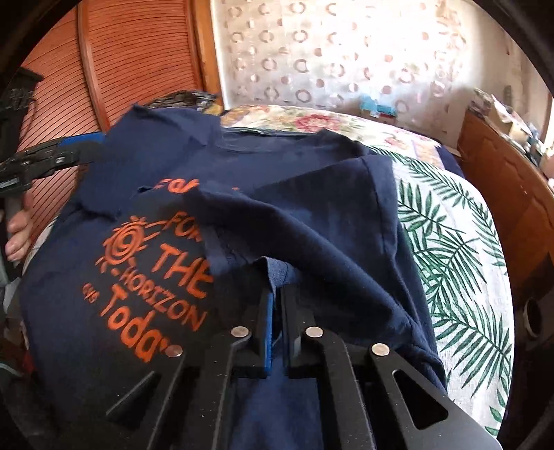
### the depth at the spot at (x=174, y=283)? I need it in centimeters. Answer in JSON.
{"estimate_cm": 14.5}

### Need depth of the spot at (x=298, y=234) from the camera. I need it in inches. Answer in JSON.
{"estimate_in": 5.3}

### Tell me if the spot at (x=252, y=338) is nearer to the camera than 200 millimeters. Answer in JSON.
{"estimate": true}

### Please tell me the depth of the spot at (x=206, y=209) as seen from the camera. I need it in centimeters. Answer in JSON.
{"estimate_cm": 16.5}

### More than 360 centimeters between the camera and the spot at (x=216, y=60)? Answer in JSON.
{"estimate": false}

